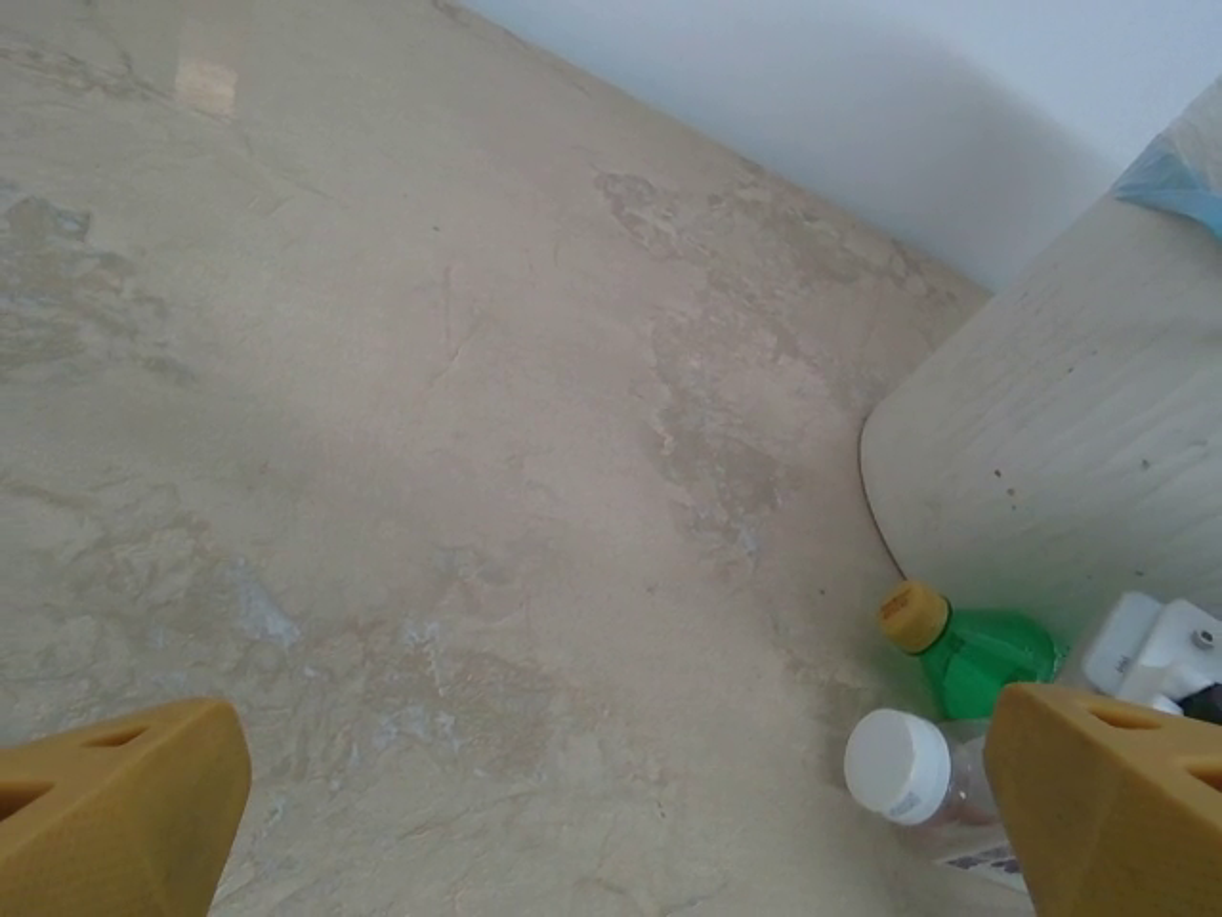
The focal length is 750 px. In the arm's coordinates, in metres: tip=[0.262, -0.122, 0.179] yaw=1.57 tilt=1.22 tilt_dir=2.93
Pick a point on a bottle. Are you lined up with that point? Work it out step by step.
Bottle: at (969, 650)
Going straight down, the gripper lands at: (311, 914)
Gap right in the image ≈ 0.259 m
Gap up in the image ≈ 0.121 m
Image right, in the arm's axes = (cos(yaw), sin(yaw)) = (cos(1.57), sin(1.57)) = (0.001, 1.000)
Image up, in the arm's axes = (-sin(yaw), cos(yaw)) = (-1.000, 0.001)
Move = gap right · image right + gap up · image up = 0.259 · (0.001, 1.000) + 0.121 · (-1.000, 0.001) = (-0.121, 0.259) m
New position = tip + move = (0.262, -0.122) + (-0.121, 0.259) = (0.141, 0.137) m
Distance to move = √((-0.121)² + 0.259²) = 0.286 m
Lined up (within 0.02 m)? 0.286 ≥ 0.02, so no
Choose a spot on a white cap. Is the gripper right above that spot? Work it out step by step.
White cap: at (898, 755)
Going straight down, the gripper lands at: (311, 914)
Gap right in the image ≈ 0.191 m
Gap up in the image ≈ 0.061 m
Image right, in the arm's axes = (cos(yaw), sin(yaw)) = (cos(1.57), sin(1.57)) = (0.001, 1.000)
Image up, in the arm's axes = (-sin(yaw), cos(yaw)) = (-1.000, 0.001)
Move = gap right · image right + gap up · image up = 0.191 · (0.001, 1.000) + 0.061 · (-1.000, 0.001) = (-0.061, 0.191) m
New position = tip + move = (0.262, -0.122) + (-0.061, 0.191) = (0.201, 0.069) m
Distance to move = √((-0.061)² + 0.191²) = 0.201 m
Lined up (within 0.02 m)? 0.201 ≥ 0.02, so no
